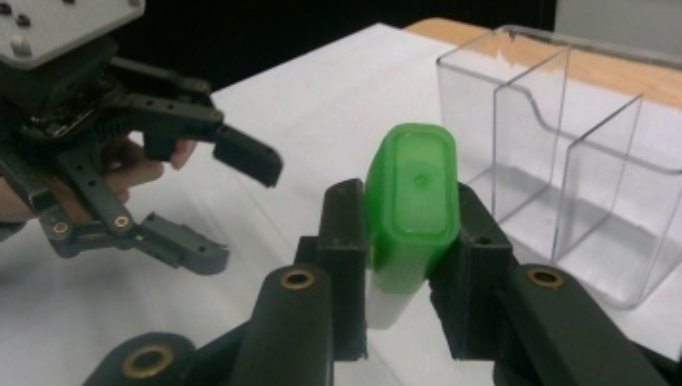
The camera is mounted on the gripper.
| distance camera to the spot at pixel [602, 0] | 145.0 cm |
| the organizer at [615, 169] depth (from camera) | 16.2 cm |
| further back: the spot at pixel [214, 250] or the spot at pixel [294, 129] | the spot at pixel [294, 129] |
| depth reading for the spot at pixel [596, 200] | 17.7 cm |
